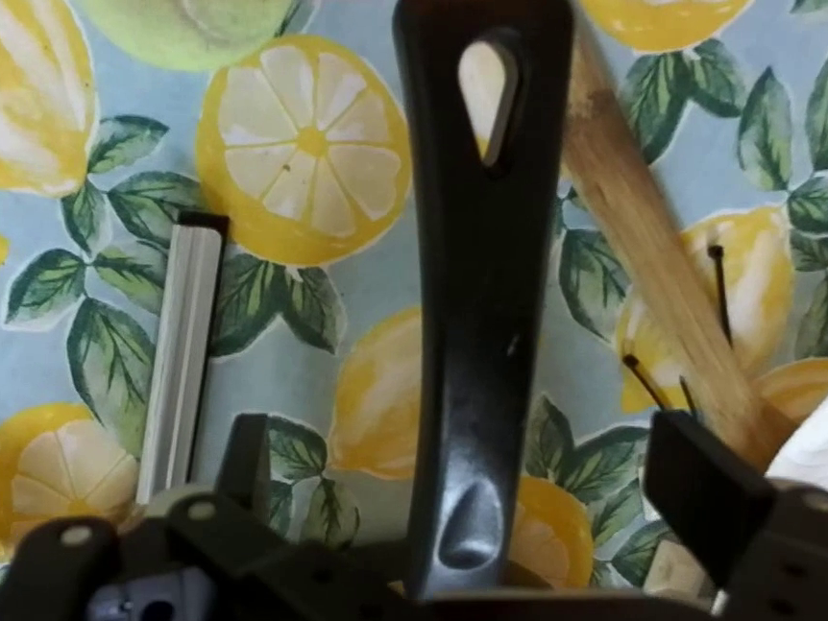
Question: If the image were flipped only top to bottom, which side of the metal bar would the handle be on, right or left?
Answer: right

Question: Cutting the photo along a vertical line between the metal bar and the handle, which half, left or right, would the metal bar end up in?
Answer: left

